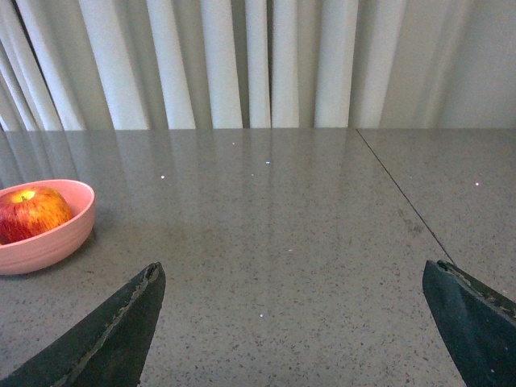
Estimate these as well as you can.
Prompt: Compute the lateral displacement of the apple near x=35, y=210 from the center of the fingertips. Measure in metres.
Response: left by 0.235

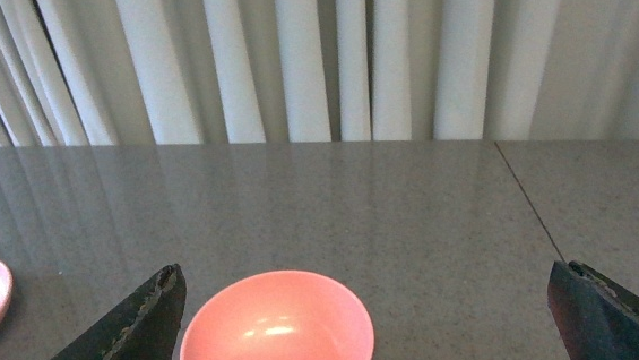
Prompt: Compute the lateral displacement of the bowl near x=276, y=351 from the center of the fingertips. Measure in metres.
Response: left by 0.041

